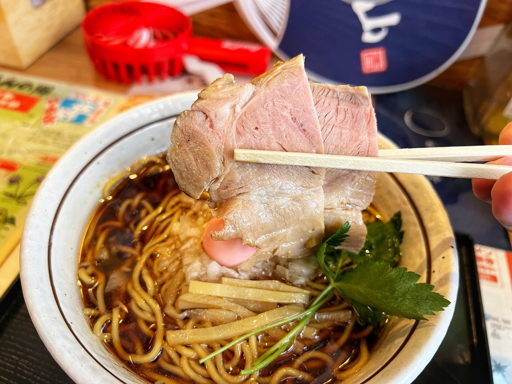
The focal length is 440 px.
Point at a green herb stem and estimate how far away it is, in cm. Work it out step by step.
Location: (271, 325)
Edges: (199, 362), (333, 288)
Apparent size = √((333 - 199)² + (362 - 288)²) = 153 px
Real size ≈ 7.1 cm
Distance from the camera = focal length · real size / apparent size = 440 · 7.1 / 153 = 20.4 cm
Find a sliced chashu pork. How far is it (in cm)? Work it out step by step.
Location: (255, 187)
Edges: (230, 75), (281, 256)
Apparent size = √((281 - 230)² + (256 - 75)²) = 188 px
Real size ≈ 7.8 cm
Distance from the camera = focal length · real size / apparent size = 440 · 7.8 / 188 = 18.3 cm
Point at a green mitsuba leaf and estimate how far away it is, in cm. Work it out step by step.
Location: (390, 290)
Edges: (336, 279), (447, 306)
Apparent size = √((447 - 336)² + (306 - 279)²) = 114 px
Real size ≈ 4.8 cm
Distance from the camera = focal length · real size / apparent size = 440 · 4.8 / 114 = 18.5 cm
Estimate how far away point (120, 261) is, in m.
0.227
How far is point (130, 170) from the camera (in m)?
0.262
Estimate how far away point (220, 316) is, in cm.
20.8
